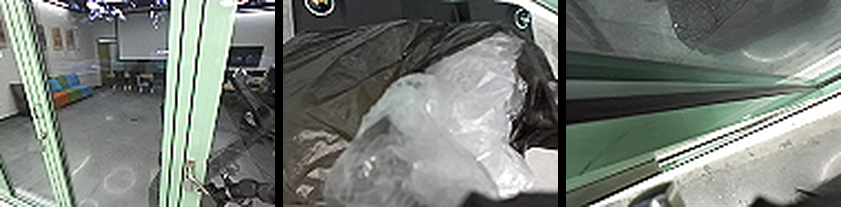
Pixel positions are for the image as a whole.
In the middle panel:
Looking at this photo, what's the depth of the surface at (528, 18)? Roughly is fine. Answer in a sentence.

Measured from the camera, the surface at (528, 18) is 0.63 m away.

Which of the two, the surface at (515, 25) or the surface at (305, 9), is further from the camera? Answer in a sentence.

Between the surface at (305, 9) and the surface at (515, 25), the one that lies farther from the camera is the surface at (515, 25).

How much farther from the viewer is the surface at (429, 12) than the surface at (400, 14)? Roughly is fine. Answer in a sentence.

The distance from the camera to the surface at (429, 12) exceeds that to the surface at (400, 14) by 0.08 m.

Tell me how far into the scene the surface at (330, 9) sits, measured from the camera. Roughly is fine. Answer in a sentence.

Along the camera's viewing axis, the surface at (330, 9) is 0.42 m out.

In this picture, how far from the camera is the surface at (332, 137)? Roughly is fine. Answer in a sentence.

As far as I can tell, the surface at (332, 137) is 0.14 m from the camera.

